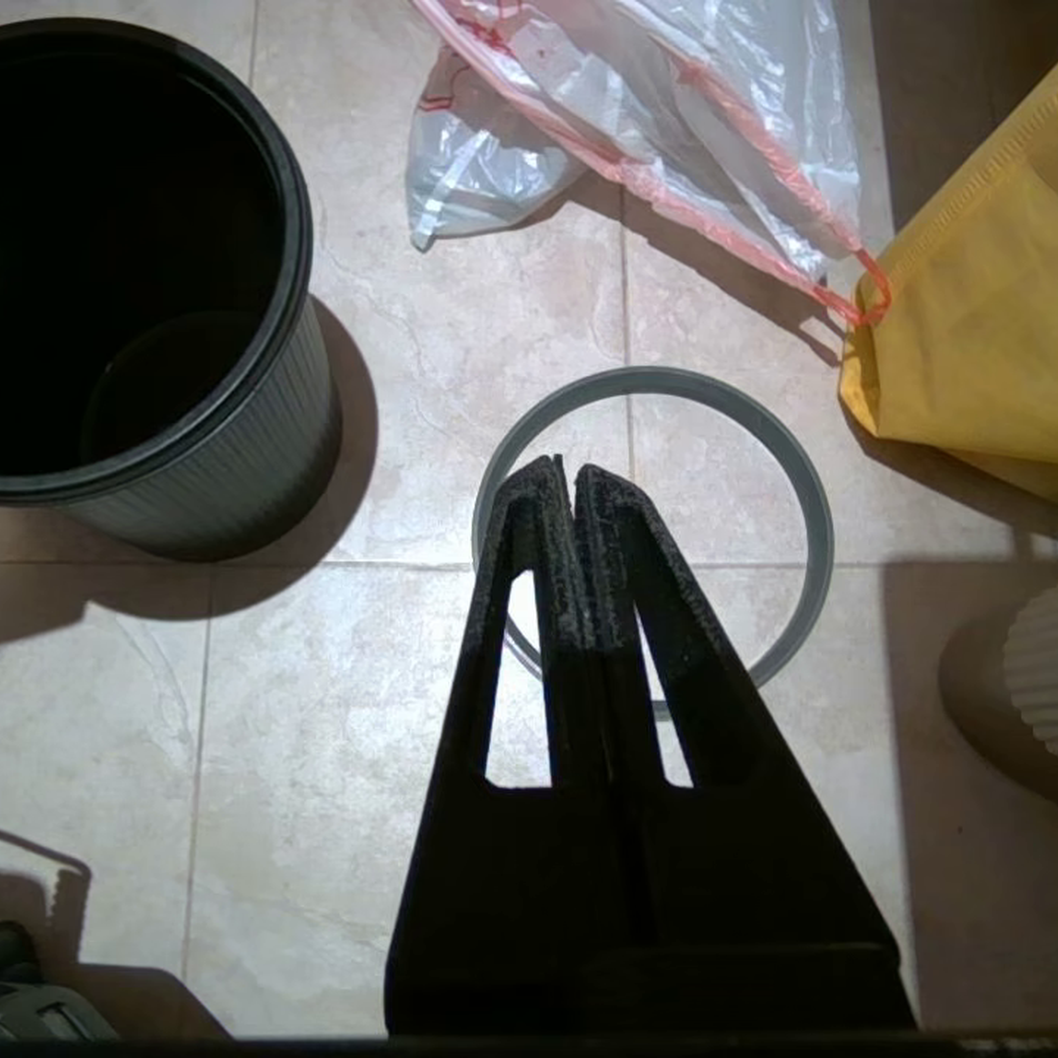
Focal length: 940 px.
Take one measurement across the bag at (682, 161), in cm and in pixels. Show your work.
Actual size ≈ 31.8 cm
Endpoints: (409, 161), (855, 161)
Apparent size = 855 - 409 = 446 px
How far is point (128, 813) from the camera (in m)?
0.633
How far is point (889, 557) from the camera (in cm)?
66.6
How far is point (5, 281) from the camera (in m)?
0.554
